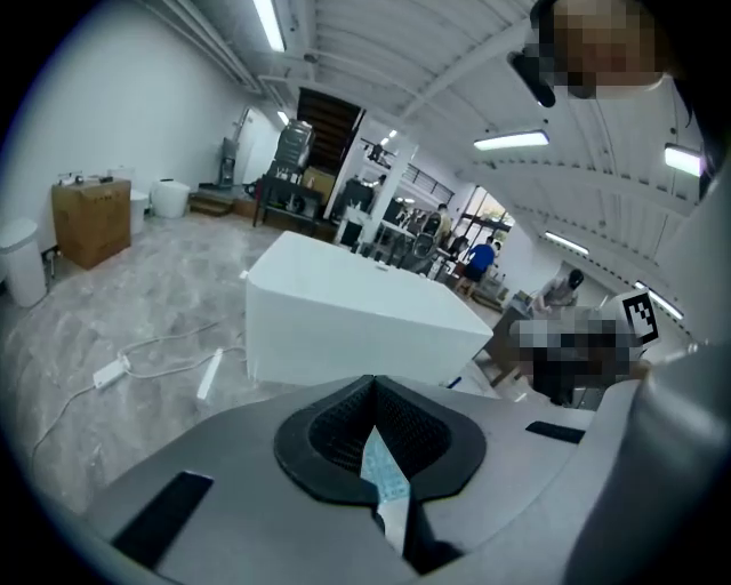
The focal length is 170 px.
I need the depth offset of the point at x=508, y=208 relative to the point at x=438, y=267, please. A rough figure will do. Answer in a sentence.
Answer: That's about 2.1 m.
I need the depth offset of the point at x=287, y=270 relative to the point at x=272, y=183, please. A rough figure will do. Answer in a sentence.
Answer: That's about -1.5 m.
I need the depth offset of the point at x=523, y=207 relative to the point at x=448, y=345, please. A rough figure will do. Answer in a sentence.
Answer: That's about 2.3 m.
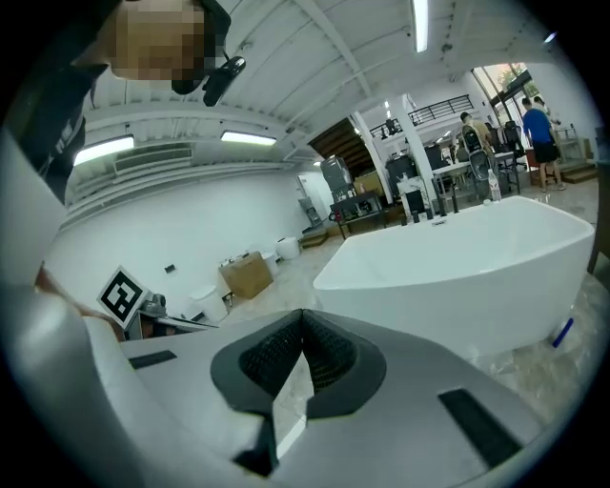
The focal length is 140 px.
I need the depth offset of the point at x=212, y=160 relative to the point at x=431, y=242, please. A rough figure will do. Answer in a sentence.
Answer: That's about 1.9 m.
